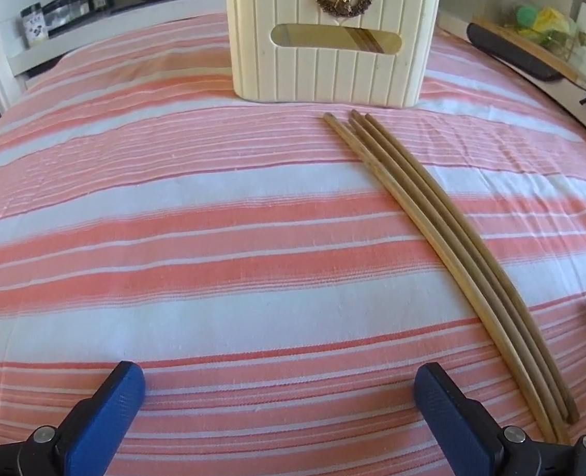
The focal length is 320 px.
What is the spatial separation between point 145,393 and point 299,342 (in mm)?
60

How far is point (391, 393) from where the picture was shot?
0.101 m

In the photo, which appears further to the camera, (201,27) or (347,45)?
(201,27)

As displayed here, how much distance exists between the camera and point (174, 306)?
120 millimetres

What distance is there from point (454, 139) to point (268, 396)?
226 millimetres

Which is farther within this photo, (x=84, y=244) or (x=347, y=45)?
(x=347, y=45)

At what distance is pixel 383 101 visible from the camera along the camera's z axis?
0.790 feet

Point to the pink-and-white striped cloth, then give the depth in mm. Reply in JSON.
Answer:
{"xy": [203, 255], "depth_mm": 138}

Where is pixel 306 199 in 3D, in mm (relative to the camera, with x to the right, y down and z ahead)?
(7, -20, 163)

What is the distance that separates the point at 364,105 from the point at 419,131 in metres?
0.053

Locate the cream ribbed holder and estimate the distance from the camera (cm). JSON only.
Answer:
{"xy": [333, 27], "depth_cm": 19.3}

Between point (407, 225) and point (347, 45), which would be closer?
point (407, 225)

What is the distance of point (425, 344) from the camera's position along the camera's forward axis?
113 mm

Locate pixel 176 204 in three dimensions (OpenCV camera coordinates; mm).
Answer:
(-60, -18, 159)

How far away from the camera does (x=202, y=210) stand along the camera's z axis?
15.6cm

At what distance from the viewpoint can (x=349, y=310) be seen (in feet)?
0.402

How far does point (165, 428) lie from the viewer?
0.088 metres

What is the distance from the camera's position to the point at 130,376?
0.088 metres

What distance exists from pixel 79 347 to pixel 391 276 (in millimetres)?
137
